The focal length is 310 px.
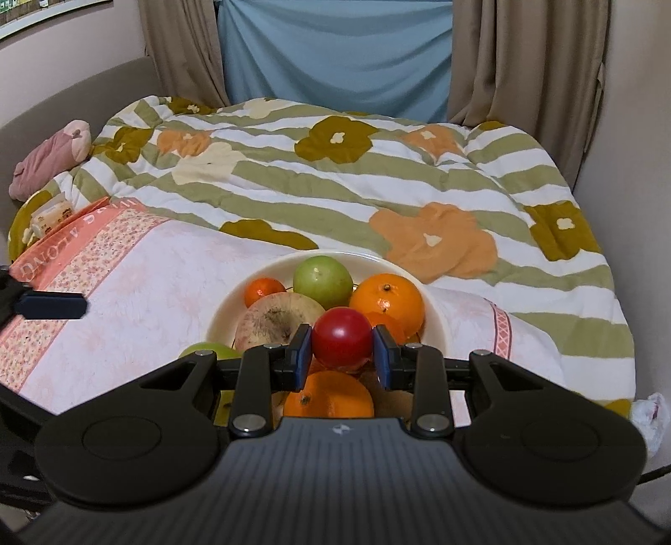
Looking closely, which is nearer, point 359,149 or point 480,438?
point 480,438

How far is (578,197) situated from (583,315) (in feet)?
2.999

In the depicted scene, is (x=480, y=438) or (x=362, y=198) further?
(x=362, y=198)

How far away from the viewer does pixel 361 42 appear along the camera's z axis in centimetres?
117.8

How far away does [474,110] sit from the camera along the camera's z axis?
3.310ft

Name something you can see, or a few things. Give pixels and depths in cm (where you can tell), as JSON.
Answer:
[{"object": "striped flowered quilt", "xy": [335, 185], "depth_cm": 78.7}, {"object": "red tomato", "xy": [342, 341], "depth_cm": 13.1}, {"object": "small packet", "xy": [48, 216]}, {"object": "plate", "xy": [434, 314], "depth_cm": 25.2}, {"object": "pink soft toy", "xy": [50, 157]}]

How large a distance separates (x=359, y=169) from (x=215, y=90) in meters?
1.102

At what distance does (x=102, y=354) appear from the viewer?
249 mm

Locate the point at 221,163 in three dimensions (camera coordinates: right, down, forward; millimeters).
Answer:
(-365, -292, 893)

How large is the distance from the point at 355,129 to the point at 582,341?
33.02 inches

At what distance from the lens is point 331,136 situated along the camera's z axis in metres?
0.936

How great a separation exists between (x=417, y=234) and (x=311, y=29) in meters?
1.189

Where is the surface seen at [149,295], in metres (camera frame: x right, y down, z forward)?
(-0.217, 0.043, 0.310)

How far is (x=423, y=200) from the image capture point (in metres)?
0.728

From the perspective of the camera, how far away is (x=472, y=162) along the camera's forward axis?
944 millimetres

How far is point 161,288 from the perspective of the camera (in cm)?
31.7

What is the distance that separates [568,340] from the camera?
0.420m

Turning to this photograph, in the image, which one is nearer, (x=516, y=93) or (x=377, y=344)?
(x=377, y=344)
